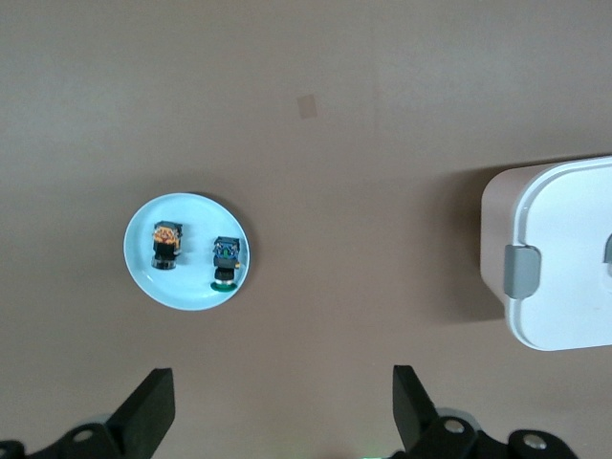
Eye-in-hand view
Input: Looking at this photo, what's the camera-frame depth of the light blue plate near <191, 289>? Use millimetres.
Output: About 577 millimetres
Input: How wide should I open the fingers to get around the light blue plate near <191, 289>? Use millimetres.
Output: About 185 millimetres
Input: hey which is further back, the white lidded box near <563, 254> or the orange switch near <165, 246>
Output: The orange switch
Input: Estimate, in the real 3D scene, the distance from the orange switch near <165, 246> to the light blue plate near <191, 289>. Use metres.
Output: About 0.087 metres
